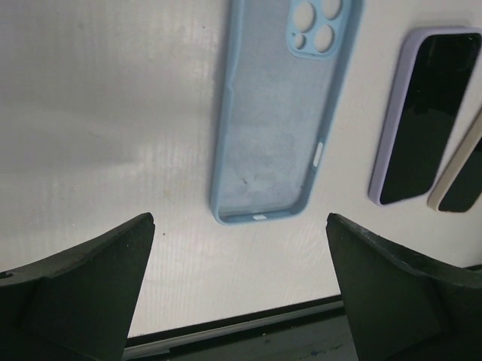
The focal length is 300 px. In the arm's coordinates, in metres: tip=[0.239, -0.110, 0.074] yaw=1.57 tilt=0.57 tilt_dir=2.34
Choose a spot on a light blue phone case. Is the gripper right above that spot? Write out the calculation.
Light blue phone case: pixel (283, 88)
Where the gripper would land: (202, 171)
Gap right in the image ~ 0.057 m
Gap up in the image ~ 0.050 m
Image right, in the arm's axes = (cos(yaw), sin(yaw)) = (cos(1.57), sin(1.57)) = (0.001, 1.000)
Image up, in the arm's axes = (-sin(yaw), cos(yaw)) = (-1.000, 0.001)
Move = gap right * image right + gap up * image up = 0.057 * (0.001, 1.000) + 0.050 * (-1.000, 0.001) = (-0.050, 0.057) m
Target = tip + move = (0.239, -0.110) + (-0.050, 0.057) = (0.189, -0.053) m
Length of the move = sqrt((-0.050)**2 + 0.057**2) = 0.076 m
Lined up (within 0.02 m)? 0.076 >= 0.02, so no
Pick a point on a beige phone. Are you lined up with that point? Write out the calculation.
Beige phone: pixel (449, 177)
Where the gripper would land: (202, 171)
Gap right in the image ~ 0.260 m
Gap up in the image ~ -0.053 m
Image right, in the arm's axes = (cos(yaw), sin(yaw)) = (cos(1.57), sin(1.57)) = (0.001, 1.000)
Image up, in the arm's axes = (-sin(yaw), cos(yaw)) = (-1.000, 0.001)
Move = gap right * image right + gap up * image up = 0.260 * (0.001, 1.000) + (-0.053) * (-1.000, 0.001) = (0.053, 0.260) m
Target = tip + move = (0.239, -0.110) + (0.053, 0.260) = (0.292, 0.150) m
Length of the move = sqrt(0.053**2 + 0.260**2) = 0.265 m
Lined up (within 0.02 m)? 0.265 >= 0.02, so no
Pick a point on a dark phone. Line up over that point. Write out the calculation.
Dark phone: pixel (446, 59)
Where the gripper would land: (202, 171)
Gap right in the image ~ 0.191 m
Gap up in the image ~ 0.063 m
Image right, in the arm's axes = (cos(yaw), sin(yaw)) = (cos(1.57), sin(1.57)) = (0.001, 1.000)
Image up, in the arm's axes = (-sin(yaw), cos(yaw)) = (-1.000, 0.001)
Move = gap right * image right + gap up * image up = 0.191 * (0.001, 1.000) + 0.063 * (-1.000, 0.001) = (-0.063, 0.191) m
Target = tip + move = (0.239, -0.110) + (-0.063, 0.191) = (0.176, 0.081) m
Length of the move = sqrt((-0.063)**2 + 0.191**2) = 0.201 m
Lined up before the move (within 0.02 m)? 0.201 >= 0.02, so no
